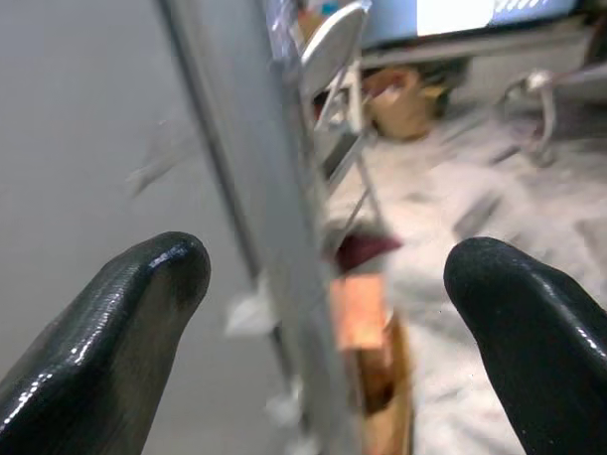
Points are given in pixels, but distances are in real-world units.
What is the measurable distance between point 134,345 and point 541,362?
0.07 m

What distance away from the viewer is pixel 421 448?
81.7 centimetres

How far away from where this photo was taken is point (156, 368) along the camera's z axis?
0.07m

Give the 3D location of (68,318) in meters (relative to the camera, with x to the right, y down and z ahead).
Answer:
(-0.037, 0.014, 0.063)

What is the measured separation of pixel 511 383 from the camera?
79 millimetres

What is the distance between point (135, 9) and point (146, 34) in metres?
0.01

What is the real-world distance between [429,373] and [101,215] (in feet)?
2.87

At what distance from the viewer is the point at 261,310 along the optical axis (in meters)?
0.29

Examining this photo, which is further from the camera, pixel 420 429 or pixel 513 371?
pixel 420 429

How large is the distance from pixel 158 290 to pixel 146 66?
15.2 cm

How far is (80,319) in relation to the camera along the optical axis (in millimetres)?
62

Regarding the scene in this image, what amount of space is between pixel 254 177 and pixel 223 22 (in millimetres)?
78

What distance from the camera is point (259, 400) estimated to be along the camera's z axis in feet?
1.18

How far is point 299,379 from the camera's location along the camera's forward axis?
0.34 meters

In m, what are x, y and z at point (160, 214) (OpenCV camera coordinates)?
(-0.084, -0.008, 0.238)

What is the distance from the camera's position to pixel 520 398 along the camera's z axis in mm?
76

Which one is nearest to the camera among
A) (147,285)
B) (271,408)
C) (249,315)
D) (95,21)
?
(147,285)

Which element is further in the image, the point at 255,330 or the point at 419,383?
the point at 419,383

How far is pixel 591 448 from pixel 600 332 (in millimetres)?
18

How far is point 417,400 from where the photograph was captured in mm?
889

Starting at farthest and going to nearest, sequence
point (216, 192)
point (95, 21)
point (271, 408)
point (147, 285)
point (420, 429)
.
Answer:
point (420, 429) > point (271, 408) > point (216, 192) > point (95, 21) > point (147, 285)

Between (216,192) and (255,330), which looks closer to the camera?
(216,192)

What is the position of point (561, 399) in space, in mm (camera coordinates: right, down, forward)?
(42, 28, 66)
